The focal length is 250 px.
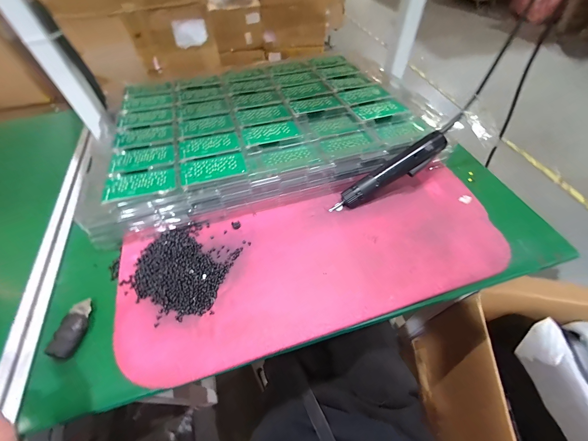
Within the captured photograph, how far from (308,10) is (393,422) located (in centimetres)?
239.8

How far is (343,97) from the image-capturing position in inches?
22.33

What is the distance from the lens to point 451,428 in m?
0.584

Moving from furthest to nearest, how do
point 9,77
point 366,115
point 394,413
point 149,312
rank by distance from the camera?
point 9,77, point 366,115, point 394,413, point 149,312

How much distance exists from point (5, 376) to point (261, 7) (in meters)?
2.337

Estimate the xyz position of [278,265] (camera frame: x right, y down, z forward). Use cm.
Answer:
(-2.4, 7.1, 39.7)

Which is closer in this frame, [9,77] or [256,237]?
[256,237]

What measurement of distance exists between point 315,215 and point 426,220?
193 millimetres

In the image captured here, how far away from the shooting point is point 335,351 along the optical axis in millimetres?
517

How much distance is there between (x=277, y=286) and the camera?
0.379 metres

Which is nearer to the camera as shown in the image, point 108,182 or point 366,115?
point 108,182

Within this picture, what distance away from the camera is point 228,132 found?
1.618 ft

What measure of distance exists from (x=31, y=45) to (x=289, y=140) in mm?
475

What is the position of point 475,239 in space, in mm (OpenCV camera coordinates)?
(301, 31, 422)

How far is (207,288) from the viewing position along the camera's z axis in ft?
1.207

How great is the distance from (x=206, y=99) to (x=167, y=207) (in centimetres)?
31.1

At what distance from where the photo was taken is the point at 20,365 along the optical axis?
0.335 m

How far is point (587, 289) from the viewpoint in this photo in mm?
734

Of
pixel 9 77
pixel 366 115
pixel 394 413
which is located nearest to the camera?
pixel 394 413

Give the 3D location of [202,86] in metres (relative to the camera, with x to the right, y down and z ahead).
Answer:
(-0.222, -0.326, 0.619)

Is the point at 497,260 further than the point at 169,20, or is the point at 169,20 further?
the point at 169,20

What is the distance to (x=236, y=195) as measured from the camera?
0.424 m

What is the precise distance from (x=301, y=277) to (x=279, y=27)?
2.235 metres
